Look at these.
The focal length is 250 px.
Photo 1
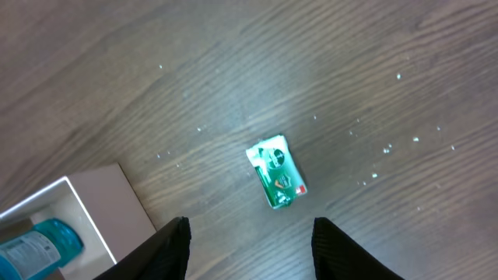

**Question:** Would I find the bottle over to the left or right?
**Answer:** left

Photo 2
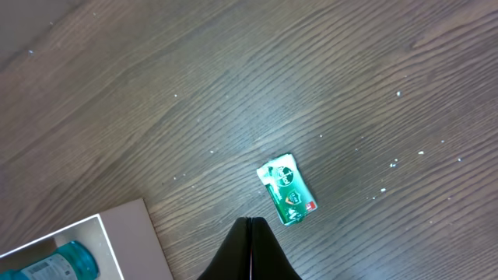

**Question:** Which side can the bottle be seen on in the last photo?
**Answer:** left

